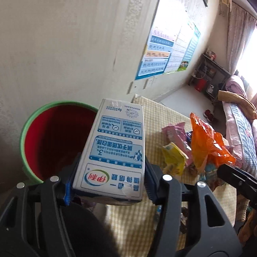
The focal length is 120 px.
To fit around the milk carton at (112, 150), the fingers should spread 50 millimeters.
The milk carton at (112, 150) and the table at (155, 118) differ in depth, and the closer of them is the milk carton.
